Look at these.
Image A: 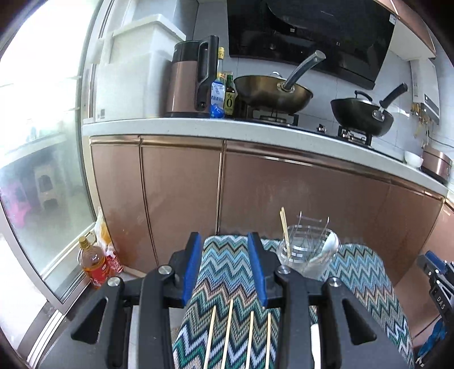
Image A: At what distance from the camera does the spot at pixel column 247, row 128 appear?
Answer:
0.407 m
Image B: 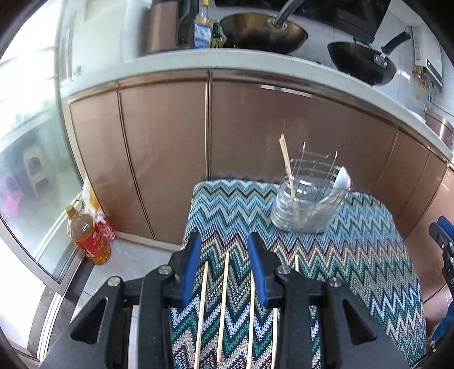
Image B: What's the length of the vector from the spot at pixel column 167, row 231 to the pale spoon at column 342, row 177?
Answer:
0.658 m
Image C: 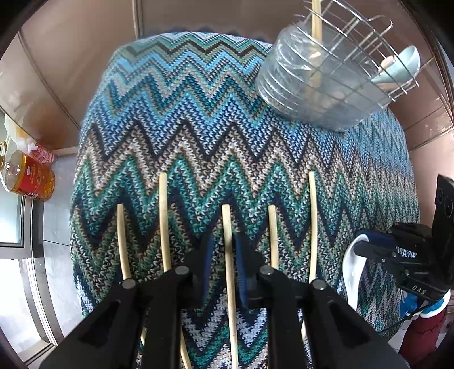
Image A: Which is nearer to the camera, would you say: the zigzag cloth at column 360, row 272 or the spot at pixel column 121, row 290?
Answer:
The spot at pixel column 121, row 290
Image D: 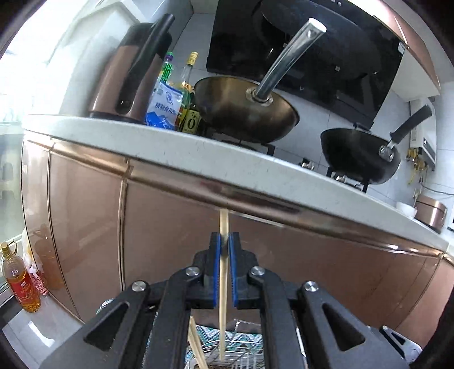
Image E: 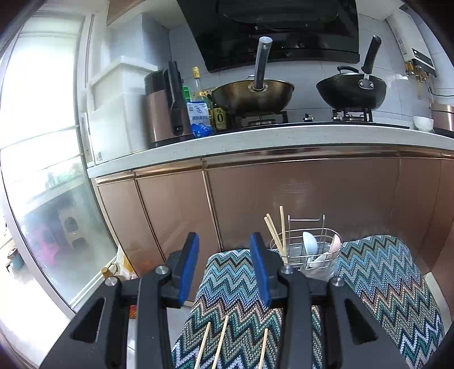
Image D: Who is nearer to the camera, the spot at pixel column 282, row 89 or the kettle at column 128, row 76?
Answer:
The kettle at column 128, row 76
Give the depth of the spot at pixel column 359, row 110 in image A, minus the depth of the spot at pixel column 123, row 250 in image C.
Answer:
0.359 m
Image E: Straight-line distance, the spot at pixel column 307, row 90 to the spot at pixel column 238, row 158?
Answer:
0.718 m
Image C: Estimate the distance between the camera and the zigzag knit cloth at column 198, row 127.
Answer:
0.141 m
